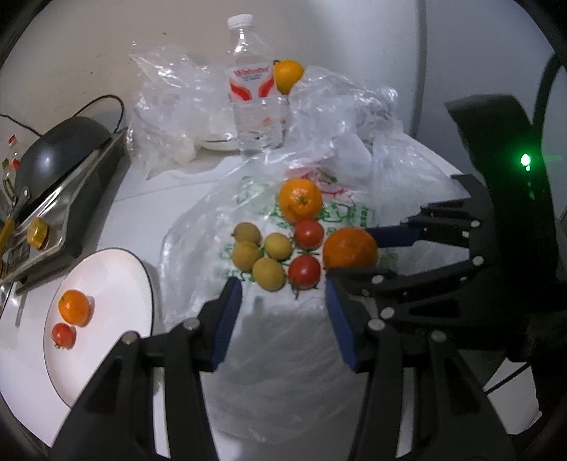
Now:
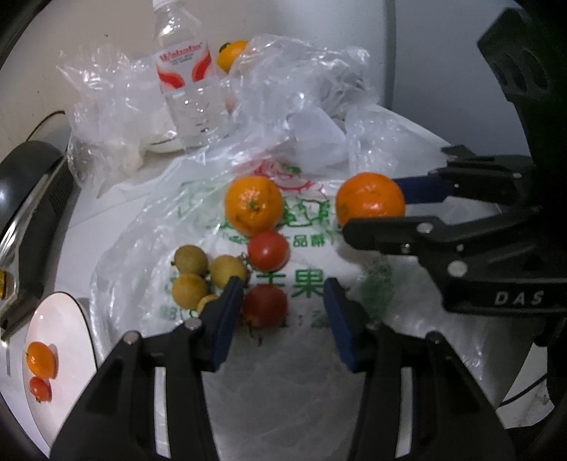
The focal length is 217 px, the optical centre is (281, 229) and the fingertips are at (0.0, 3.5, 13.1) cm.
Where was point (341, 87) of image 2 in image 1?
[373, 119]
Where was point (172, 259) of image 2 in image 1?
[232, 231]
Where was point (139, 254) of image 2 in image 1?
[202, 225]
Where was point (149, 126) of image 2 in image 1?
[206, 126]
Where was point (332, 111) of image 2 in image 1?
[364, 135]
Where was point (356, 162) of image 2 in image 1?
[379, 177]
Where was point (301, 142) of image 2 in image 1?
[340, 158]
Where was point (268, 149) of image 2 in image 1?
[316, 160]
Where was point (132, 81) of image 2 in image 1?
[201, 84]
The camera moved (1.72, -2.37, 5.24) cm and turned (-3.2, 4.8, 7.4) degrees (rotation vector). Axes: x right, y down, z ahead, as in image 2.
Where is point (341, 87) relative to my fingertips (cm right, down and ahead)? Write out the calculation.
In image 1: (373, 119)
Lens distortion: too large to triangulate
Depth ≈ 16.3 cm
Right of the camera ≈ 5.5 cm
Down from the camera ≈ -13.0 cm
From the fingertips = (right, down, depth) - fingertips = (5.5, -13.0, 16.3) - (0.0, 3.5, 13.1) = (5.5, -16.5, 3.2) cm
Between the fingers? no
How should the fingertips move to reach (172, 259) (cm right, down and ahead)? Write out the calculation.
In image 1: (232, 231)
Lens distortion: too large to triangulate
Depth ≈ 15.3 cm
Right of the camera ≈ -8.5 cm
Down from the camera ≈ 2.3 cm
From the fingertips = (right, down, depth) - fingertips = (-8.5, 2.3, 15.3) - (0.0, 3.5, 13.1) = (-8.5, -1.2, 2.2) cm
Between the fingers? no
